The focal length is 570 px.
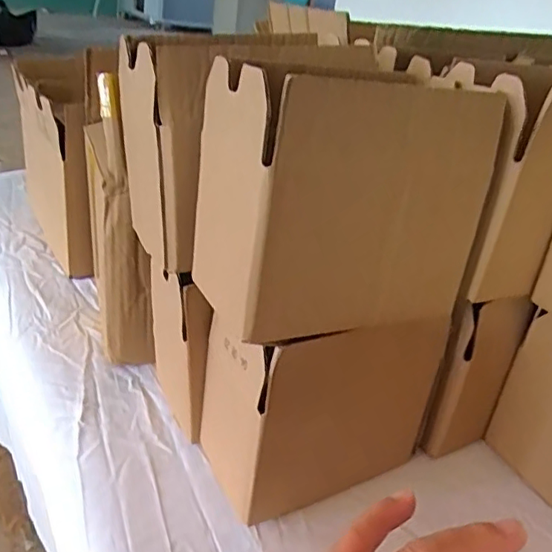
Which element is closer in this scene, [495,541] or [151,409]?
[495,541]

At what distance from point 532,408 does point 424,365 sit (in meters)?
0.125

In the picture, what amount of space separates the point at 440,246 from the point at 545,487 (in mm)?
257

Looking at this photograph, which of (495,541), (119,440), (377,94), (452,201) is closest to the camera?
(495,541)

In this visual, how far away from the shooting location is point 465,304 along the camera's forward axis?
45.0 cm

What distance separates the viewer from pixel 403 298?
15.91 inches

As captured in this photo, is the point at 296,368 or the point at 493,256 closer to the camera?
the point at 296,368

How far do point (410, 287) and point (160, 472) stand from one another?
0.853ft

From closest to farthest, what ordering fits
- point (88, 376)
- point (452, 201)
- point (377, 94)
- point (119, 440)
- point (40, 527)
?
point (377, 94), point (452, 201), point (119, 440), point (88, 376), point (40, 527)

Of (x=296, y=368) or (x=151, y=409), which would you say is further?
(x=151, y=409)

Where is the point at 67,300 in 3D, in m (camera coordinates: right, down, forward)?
(-0.259, 0.030, 0.711)

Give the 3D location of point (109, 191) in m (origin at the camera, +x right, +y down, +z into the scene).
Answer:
(-0.149, -0.076, 0.510)

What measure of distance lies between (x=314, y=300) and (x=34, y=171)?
84.0 centimetres

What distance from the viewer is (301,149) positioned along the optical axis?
0.314 metres

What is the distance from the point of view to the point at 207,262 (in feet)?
1.331

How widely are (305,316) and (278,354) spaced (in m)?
0.030

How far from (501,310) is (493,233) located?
0.082 m

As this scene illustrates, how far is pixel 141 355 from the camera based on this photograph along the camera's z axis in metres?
0.601

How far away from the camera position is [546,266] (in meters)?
0.453

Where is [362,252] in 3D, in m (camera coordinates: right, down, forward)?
(0.056, -0.015, 0.372)

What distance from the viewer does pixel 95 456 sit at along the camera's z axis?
1.624ft

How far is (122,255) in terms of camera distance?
0.545 metres

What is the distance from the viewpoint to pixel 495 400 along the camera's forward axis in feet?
1.740
